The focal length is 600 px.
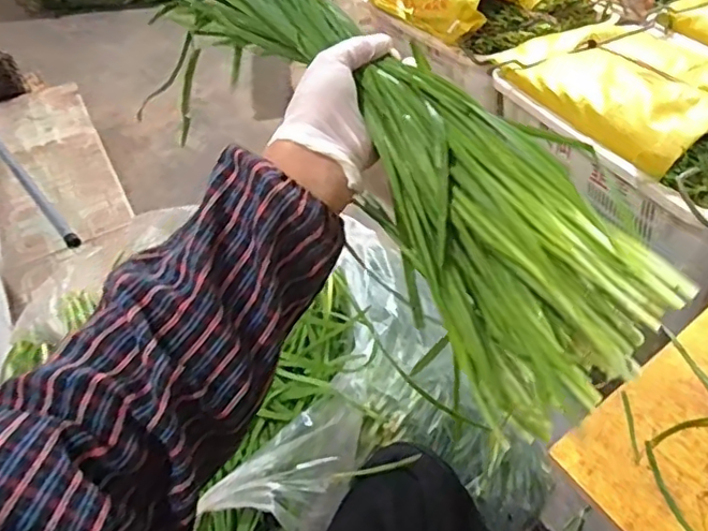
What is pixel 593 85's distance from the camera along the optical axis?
3.598ft

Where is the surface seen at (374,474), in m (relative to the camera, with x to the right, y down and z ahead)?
(0.025, 0.185, 0.585)

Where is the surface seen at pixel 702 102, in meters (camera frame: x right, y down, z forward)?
(0.625, -0.290, 0.967)

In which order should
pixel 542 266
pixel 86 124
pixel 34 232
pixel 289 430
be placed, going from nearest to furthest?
pixel 542 266, pixel 289 430, pixel 34 232, pixel 86 124

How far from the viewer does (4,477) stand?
0.292 m

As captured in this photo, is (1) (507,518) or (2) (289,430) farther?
(1) (507,518)

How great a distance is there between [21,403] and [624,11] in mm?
1635

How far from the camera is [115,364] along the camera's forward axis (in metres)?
0.341

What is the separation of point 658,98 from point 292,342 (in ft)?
2.568

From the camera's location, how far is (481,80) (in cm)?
142.2

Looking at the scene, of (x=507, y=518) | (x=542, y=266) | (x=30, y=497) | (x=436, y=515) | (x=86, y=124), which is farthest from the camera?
(x=86, y=124)

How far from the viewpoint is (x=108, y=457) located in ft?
1.075

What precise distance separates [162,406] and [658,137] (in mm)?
917

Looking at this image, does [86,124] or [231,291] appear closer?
[231,291]

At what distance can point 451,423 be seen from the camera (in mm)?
732

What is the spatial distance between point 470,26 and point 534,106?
29.1cm

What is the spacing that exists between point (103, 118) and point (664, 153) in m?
1.929

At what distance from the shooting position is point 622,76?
107.2 cm

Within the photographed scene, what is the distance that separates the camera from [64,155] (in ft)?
5.492

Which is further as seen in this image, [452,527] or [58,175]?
[58,175]

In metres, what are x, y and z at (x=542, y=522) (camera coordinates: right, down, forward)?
(0.310, 0.407, 1.001)

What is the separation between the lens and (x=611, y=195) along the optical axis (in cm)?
108.0

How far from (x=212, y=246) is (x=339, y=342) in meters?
0.399
